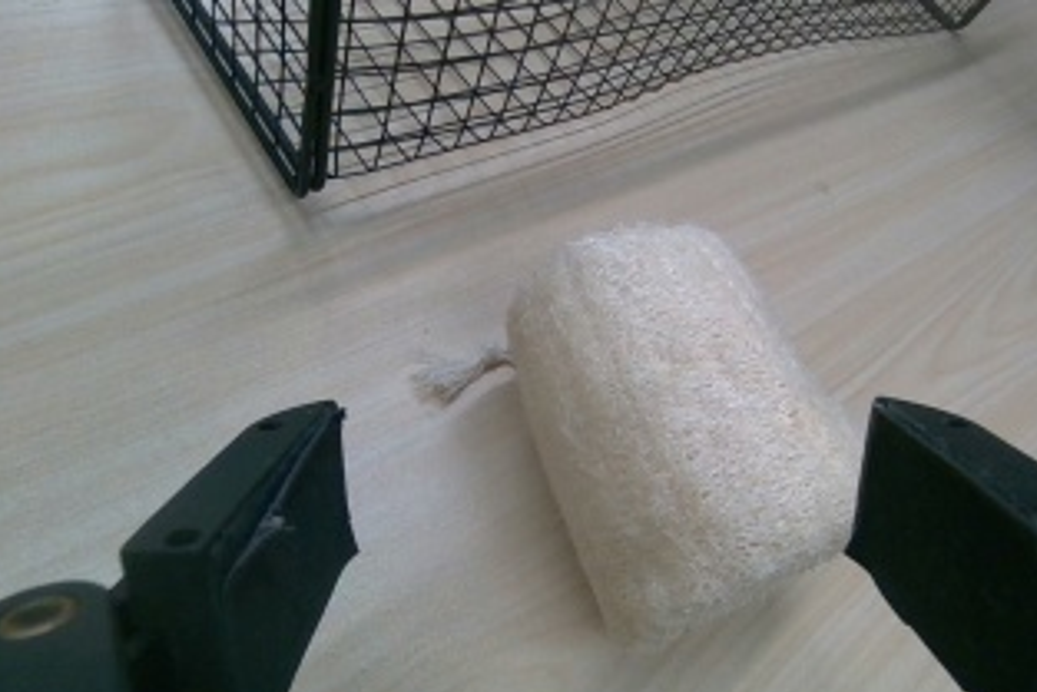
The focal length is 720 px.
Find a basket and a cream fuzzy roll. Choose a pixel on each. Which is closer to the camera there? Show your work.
Basket: pixel (376, 84), depth ≈ 22.6 cm
Cream fuzzy roll: pixel (697, 442), depth ≈ 13.2 cm
Compare the depths: 13.2 < 22.6
Answer: cream fuzzy roll
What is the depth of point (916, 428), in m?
0.087
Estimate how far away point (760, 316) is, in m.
0.148
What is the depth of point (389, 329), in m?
0.189
